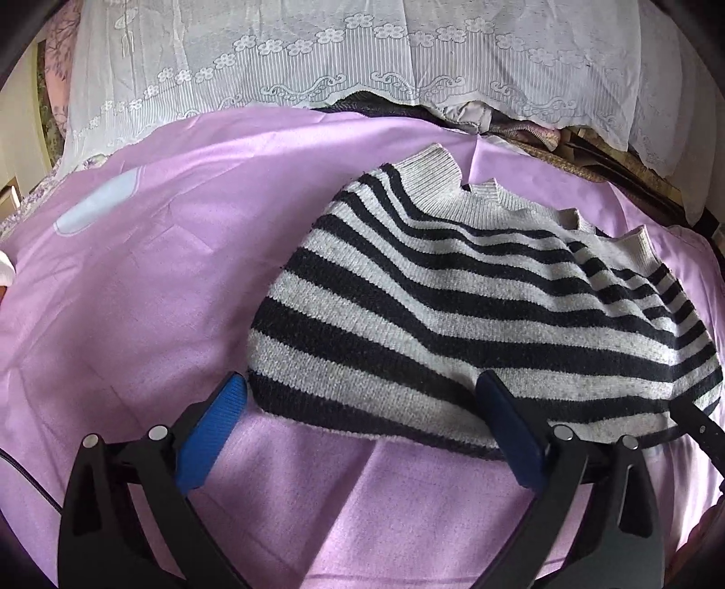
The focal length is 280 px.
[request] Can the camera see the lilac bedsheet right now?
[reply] yes
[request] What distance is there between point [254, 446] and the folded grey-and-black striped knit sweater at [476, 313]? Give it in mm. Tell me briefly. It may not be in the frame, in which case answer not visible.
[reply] They're about 124mm apart.
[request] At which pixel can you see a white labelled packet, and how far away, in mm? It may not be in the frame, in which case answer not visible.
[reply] not visible
